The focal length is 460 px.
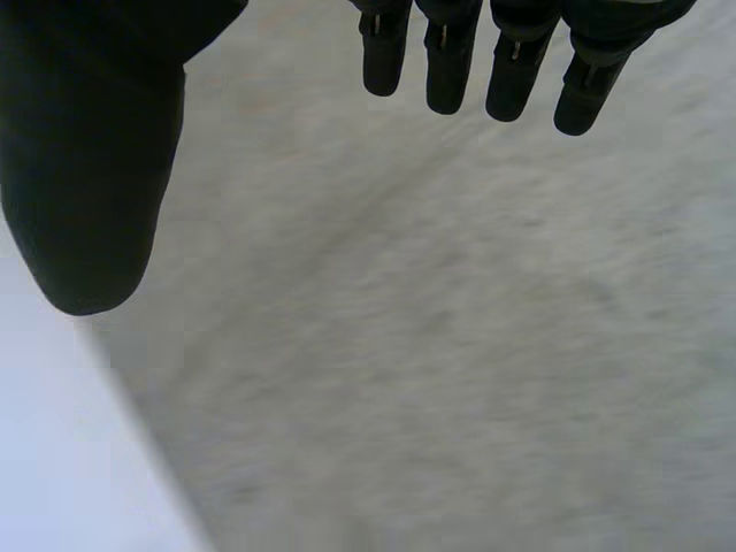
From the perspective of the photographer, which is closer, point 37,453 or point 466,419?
point 37,453

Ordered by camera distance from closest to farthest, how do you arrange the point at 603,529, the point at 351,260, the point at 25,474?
the point at 25,474
the point at 603,529
the point at 351,260

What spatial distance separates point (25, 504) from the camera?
366mm

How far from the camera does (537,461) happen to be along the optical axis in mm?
516

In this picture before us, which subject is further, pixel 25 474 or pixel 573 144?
pixel 573 144

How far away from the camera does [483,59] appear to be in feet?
2.278

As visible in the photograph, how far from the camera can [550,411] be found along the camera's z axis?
53.1 cm

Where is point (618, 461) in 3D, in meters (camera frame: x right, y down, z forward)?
(0.285, 0.213, 0.504)

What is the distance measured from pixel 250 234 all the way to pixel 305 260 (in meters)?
0.096

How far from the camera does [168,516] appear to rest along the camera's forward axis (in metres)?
0.515

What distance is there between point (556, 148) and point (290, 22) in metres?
0.496

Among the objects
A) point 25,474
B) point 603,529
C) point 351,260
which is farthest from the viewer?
point 351,260

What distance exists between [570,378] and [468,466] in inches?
6.30

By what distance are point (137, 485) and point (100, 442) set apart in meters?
0.064

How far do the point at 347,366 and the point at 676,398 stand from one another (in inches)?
15.21

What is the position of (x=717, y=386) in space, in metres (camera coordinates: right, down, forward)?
(0.403, 0.131, 0.513)

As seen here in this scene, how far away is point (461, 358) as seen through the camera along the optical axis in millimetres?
564

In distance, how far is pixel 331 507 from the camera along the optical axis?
53.3 cm

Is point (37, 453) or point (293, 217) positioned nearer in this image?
point (37, 453)

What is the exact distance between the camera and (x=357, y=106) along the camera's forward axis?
2.310ft

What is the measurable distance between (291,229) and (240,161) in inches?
5.86

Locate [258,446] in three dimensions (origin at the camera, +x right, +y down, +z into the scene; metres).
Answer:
(-0.133, 0.219, 0.567)

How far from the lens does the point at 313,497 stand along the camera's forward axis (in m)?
0.540
